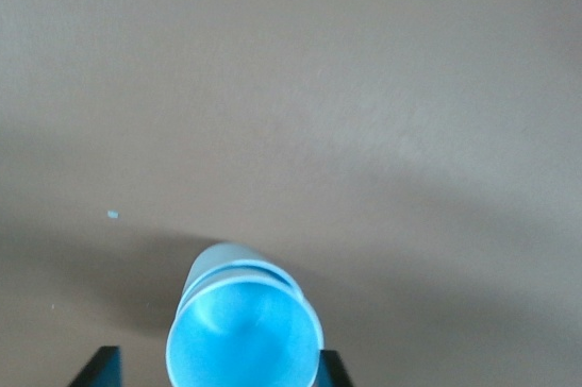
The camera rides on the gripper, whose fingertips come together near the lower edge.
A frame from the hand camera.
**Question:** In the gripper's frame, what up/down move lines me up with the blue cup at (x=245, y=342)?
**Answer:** Down 3.3 cm.

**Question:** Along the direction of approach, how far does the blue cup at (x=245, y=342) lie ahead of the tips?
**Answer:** 12.1 cm.

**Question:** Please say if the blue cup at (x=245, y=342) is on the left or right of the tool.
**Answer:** Right.

